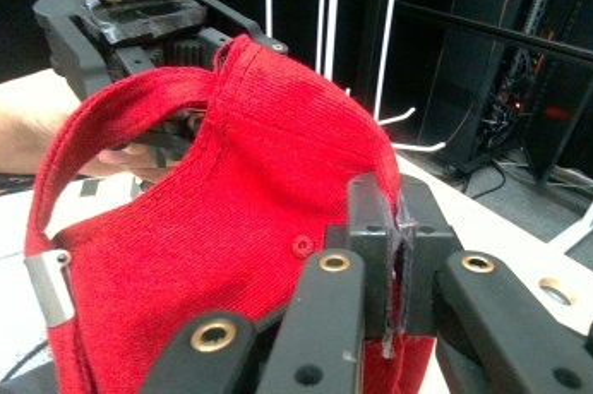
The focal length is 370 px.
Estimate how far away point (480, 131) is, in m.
1.871
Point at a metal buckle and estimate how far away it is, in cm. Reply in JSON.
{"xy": [48, 286], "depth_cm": 9.3}
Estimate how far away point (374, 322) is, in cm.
8.1
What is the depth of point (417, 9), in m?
1.388
